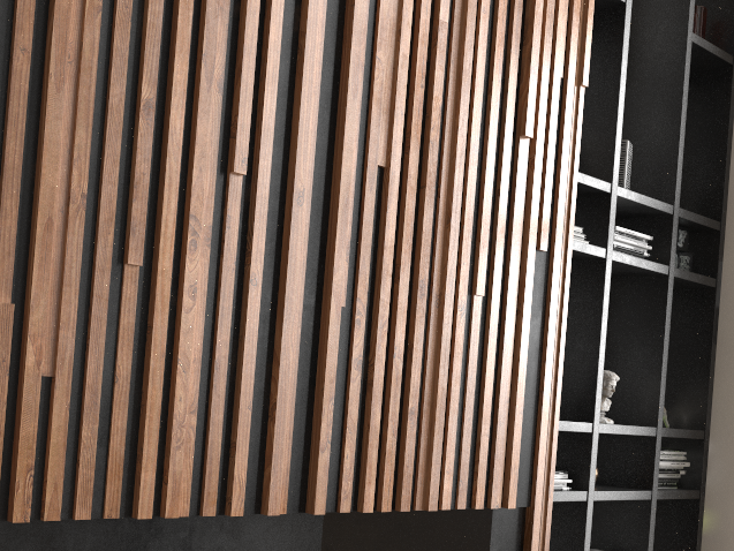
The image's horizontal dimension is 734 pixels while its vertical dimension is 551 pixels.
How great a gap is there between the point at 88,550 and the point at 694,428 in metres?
3.16

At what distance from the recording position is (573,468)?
4296 mm

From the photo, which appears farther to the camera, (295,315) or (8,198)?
(295,315)

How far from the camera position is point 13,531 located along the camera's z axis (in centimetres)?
281

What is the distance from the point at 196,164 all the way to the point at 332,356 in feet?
2.31

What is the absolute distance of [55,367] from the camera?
2439 millimetres

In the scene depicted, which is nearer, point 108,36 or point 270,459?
point 108,36

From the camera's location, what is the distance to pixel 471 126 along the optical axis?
3.52 metres

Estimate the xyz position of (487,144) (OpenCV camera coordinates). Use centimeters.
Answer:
(42, -45, 357)

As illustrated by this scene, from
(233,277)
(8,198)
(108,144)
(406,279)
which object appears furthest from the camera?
(406,279)

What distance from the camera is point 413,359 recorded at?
3.27 m

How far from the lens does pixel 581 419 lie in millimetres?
4308

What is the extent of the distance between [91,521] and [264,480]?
1.87 ft

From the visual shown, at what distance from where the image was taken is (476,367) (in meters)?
3.51

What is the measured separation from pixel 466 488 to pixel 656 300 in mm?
1717

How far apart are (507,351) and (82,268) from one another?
166 centimetres

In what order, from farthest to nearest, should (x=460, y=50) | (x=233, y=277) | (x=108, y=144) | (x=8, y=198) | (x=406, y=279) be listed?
1. (x=460, y=50)
2. (x=406, y=279)
3. (x=233, y=277)
4. (x=108, y=144)
5. (x=8, y=198)

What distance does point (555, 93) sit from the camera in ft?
12.6

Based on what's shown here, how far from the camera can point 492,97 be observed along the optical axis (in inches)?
141

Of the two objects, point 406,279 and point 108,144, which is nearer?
point 108,144

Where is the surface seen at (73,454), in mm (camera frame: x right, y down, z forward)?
(-734, 447, 2474)

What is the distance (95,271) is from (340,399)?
0.91 meters

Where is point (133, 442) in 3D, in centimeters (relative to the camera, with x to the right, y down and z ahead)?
(-61, 43, 259)
